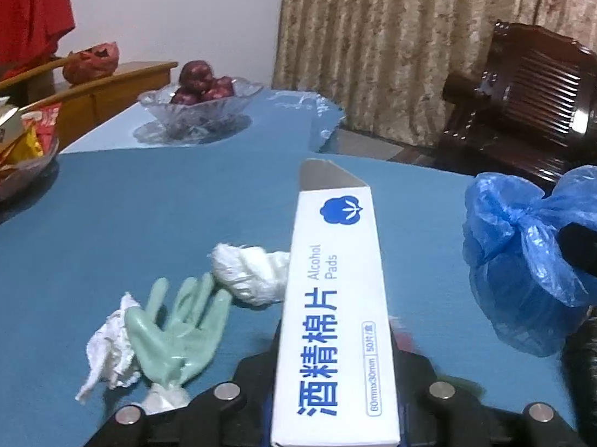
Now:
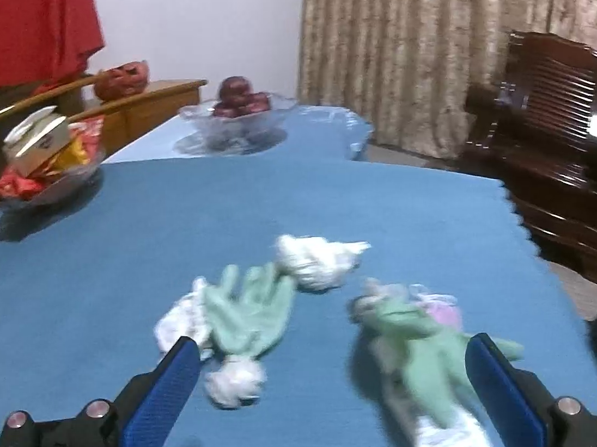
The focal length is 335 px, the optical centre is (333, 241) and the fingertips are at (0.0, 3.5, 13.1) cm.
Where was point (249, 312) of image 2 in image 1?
[178, 334]
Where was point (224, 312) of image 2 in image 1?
[146, 338]
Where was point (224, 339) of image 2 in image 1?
[146, 366]
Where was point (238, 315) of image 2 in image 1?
[161, 341]
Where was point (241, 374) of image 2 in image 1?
[162, 406]
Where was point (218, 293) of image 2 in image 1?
[141, 316]
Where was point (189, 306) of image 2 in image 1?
[115, 327]
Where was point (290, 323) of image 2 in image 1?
[222, 345]
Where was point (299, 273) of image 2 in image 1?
[236, 287]
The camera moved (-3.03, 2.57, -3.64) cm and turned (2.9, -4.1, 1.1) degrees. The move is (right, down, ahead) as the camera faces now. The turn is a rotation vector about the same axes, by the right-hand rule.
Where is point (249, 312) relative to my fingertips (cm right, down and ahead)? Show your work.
Same point in image 1: (178, 334)
Lens distortion: too large to triangulate
Depth by eye: about 26.1 cm
Right of the camera: about -6.8 cm
Down from the camera: about 5.8 cm
From the fingertips = (right, down, depth) - fingertips = (-6.8, 5.8, 26.1) - (0.0, 3.5, 13.1) = (-6.8, 2.3, 13.0) cm
Between the fingers? no
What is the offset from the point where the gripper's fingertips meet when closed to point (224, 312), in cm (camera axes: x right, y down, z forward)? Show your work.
Same point in image 1: (146, 338)
Lens distortion: too large to triangulate
Depth by eye: about 23.8 cm
Right of the camera: about -8.1 cm
Down from the camera: about 5.4 cm
From the fingertips = (right, down, depth) - fingertips = (-8.1, 5.4, 23.8) - (0.0, 3.5, 13.1) = (-8.1, 1.9, 10.7) cm
Between the fingers? no
